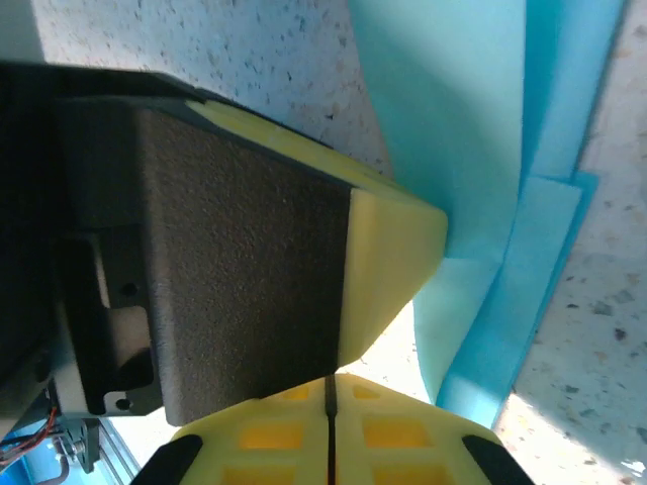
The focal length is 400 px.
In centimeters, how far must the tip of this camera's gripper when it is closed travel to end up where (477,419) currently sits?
4.1

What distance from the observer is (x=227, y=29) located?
5.58 inches

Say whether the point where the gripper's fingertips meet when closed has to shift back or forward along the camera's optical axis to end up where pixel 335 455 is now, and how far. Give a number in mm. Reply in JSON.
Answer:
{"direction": "back", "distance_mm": 35}

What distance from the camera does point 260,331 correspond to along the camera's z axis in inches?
2.72

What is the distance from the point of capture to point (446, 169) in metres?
0.096

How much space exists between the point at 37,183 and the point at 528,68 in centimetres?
9.2

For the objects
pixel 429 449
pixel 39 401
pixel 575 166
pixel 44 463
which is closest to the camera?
pixel 429 449

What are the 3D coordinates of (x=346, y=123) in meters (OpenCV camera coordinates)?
(0.006, -0.036, 0.114)

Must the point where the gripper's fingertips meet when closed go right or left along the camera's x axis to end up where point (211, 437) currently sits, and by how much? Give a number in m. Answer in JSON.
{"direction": "left", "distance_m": 0.019}

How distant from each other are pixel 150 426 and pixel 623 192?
0.284 metres

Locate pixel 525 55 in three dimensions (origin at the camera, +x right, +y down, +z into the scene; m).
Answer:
(0.041, -0.039, 0.080)

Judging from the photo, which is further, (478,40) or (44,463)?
(44,463)

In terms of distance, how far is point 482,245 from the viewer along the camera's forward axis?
0.305 ft

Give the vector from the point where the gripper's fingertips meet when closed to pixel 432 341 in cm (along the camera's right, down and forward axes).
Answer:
(2.8, -0.9, 1.5)

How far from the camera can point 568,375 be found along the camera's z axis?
0.283 ft

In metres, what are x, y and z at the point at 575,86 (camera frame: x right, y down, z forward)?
(0.049, -0.031, 0.076)

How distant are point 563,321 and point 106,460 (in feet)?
1.303

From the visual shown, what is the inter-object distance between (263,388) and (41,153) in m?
0.054

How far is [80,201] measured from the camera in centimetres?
6.2

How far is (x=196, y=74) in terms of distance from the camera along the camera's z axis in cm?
15.9

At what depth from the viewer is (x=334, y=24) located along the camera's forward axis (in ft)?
0.365

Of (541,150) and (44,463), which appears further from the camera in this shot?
(44,463)

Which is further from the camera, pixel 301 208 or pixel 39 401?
pixel 39 401

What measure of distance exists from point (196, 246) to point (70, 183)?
0.022m

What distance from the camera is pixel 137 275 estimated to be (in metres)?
0.069

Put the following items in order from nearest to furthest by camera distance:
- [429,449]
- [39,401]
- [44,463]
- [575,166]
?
1. [429,449]
2. [575,166]
3. [39,401]
4. [44,463]
